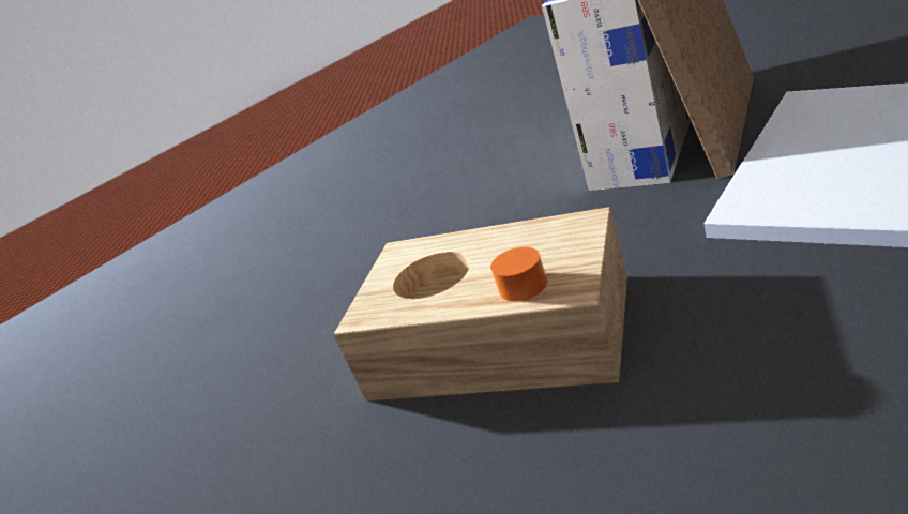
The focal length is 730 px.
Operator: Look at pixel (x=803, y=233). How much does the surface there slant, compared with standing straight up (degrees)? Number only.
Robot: 0
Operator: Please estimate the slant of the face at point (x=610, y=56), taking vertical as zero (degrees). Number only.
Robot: 0
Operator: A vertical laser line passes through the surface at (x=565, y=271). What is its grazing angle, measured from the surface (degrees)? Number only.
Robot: 90
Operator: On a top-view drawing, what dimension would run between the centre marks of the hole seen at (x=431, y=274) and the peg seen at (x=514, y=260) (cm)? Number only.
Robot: 5.2
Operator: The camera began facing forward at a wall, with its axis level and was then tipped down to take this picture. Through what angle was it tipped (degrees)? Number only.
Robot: 28
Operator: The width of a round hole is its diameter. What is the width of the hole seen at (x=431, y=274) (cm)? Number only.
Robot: 3.8
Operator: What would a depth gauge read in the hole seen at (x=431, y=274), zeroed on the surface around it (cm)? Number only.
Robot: 1.4
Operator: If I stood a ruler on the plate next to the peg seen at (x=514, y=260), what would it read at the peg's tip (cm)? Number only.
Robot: 1.3
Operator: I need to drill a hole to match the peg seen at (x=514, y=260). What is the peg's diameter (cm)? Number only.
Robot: 2.1
